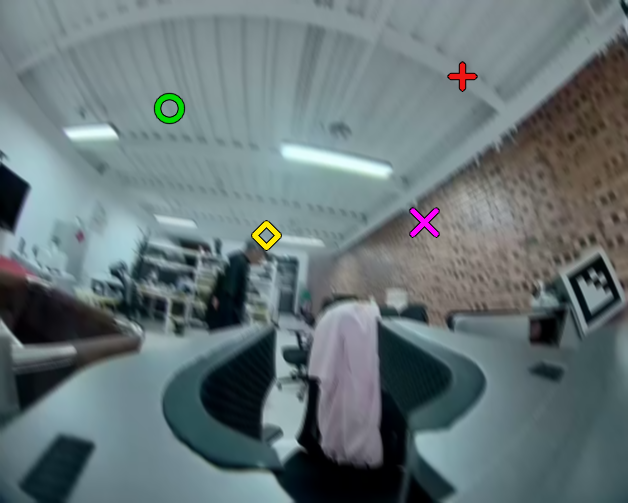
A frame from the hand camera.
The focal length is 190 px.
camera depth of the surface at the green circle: 1.60 meters
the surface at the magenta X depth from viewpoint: 2.16 meters
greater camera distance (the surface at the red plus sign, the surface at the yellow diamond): the surface at the yellow diamond
